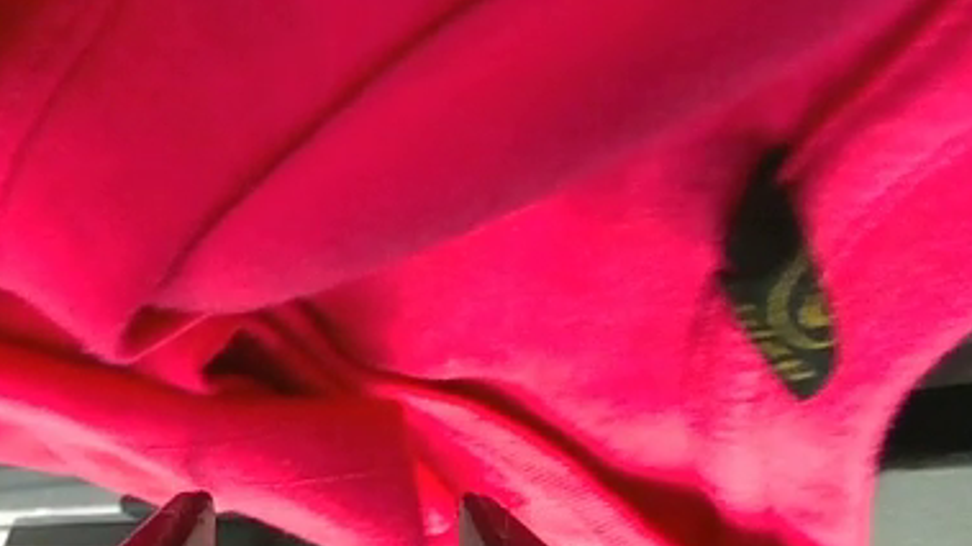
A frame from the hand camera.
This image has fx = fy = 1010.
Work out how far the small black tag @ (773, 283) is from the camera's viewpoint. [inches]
3.5 in
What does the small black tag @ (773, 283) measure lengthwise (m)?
0.021 m
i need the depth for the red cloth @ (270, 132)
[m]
0.092 m
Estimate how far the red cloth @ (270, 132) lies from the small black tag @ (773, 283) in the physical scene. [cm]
4.7 cm
